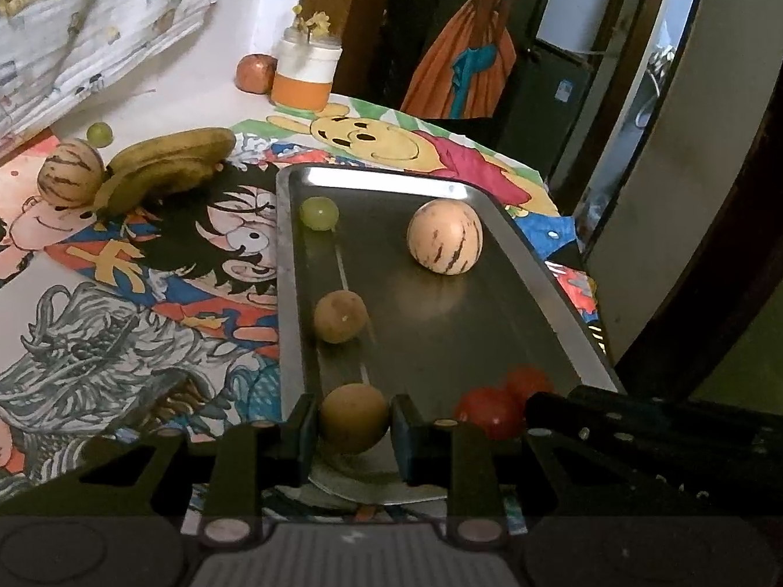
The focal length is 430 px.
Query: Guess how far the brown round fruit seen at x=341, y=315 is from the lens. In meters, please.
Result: approx. 0.218 meters
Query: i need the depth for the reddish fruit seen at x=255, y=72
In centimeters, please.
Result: approx. 53.4 centimeters
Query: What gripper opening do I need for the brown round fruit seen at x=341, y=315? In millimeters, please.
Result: approx. 28 millimeters
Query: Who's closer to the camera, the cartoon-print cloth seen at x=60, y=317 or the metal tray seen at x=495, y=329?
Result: the cartoon-print cloth
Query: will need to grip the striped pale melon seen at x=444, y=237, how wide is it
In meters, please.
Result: approx. 0.053 meters
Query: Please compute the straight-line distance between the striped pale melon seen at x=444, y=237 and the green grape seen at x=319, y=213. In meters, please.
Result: approx. 0.090 meters
